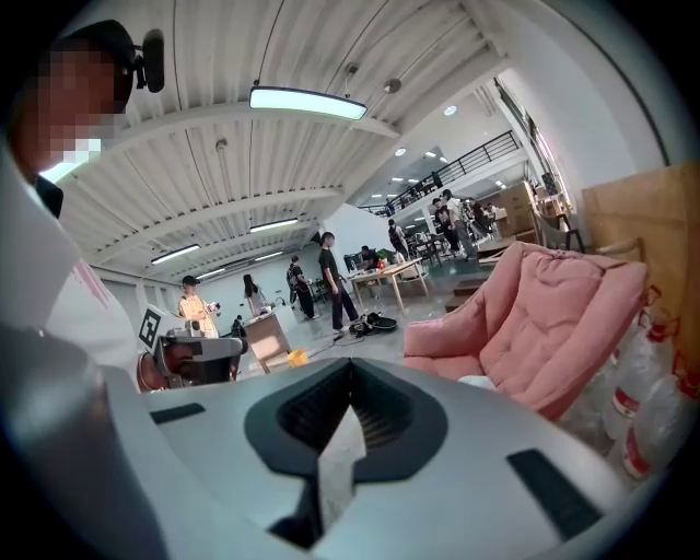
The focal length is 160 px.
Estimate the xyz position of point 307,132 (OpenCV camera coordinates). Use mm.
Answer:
(-542, -1782, 1648)

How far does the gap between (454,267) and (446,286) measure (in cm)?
82.4

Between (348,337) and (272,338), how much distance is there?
1.017m

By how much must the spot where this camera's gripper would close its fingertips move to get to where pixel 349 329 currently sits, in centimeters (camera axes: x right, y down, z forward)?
(-1.7, 73.4, 216.9)

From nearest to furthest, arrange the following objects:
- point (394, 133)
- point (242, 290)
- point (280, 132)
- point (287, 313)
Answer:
1. point (280, 132)
2. point (394, 133)
3. point (287, 313)
4. point (242, 290)

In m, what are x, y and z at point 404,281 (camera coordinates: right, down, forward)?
(1.057, 0.138, 3.183)

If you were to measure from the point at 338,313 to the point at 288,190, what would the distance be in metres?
2.413

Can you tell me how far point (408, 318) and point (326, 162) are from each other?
275.2 cm

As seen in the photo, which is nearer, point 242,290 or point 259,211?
point 259,211

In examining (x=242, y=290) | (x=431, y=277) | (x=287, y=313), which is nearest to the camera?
(x=431, y=277)

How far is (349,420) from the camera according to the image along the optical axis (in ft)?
3.010

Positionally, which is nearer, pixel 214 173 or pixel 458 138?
pixel 214 173

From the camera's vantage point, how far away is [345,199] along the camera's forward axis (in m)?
3.612

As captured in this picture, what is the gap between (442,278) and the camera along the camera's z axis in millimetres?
2594

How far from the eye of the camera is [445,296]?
2.297 meters

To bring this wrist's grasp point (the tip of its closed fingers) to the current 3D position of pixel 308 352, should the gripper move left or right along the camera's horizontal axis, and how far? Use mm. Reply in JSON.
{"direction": "left", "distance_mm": 583}

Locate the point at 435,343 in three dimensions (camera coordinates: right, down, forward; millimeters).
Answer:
(379, 311, 657)

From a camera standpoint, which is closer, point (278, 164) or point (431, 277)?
point (278, 164)

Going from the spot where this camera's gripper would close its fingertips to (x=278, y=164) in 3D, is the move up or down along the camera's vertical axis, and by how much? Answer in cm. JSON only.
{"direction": "up", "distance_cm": 165.6}

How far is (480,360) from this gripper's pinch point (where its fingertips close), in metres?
0.747

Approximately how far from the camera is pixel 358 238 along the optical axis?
15.180ft

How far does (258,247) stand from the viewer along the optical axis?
4283mm

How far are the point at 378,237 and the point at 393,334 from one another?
3.458 meters

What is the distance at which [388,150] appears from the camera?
2.210 m

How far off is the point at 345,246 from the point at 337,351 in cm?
307.7

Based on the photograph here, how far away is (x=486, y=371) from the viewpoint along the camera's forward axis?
1.545ft

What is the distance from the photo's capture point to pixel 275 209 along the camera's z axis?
3.264 m
